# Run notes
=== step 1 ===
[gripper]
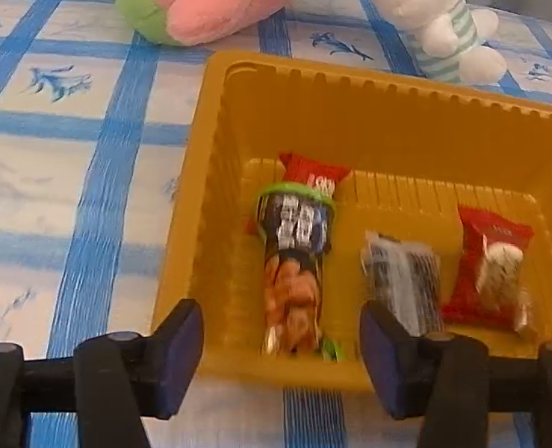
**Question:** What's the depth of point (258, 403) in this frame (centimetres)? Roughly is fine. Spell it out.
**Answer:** Twenty-six centimetres

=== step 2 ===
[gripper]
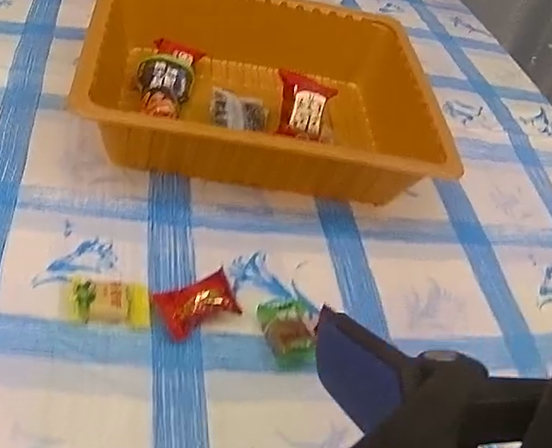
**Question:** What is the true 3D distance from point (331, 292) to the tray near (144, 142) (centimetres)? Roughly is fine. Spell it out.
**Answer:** Sixteen centimetres

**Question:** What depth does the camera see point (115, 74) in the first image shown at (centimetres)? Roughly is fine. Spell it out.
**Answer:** Forty-two centimetres

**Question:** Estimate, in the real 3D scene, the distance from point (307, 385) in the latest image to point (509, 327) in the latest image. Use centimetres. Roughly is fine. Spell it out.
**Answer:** Seventeen centimetres

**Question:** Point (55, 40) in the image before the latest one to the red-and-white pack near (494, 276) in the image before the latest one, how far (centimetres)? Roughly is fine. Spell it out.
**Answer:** Forty centimetres

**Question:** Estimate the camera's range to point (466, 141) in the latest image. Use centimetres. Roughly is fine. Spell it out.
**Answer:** Sixty centimetres

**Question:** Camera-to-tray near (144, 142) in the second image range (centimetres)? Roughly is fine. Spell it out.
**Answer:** Forty-two centimetres

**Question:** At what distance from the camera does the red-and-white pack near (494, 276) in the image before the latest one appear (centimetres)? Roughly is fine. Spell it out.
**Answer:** Twenty-nine centimetres

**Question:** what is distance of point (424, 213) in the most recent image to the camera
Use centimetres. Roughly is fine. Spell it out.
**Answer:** Fifty centimetres

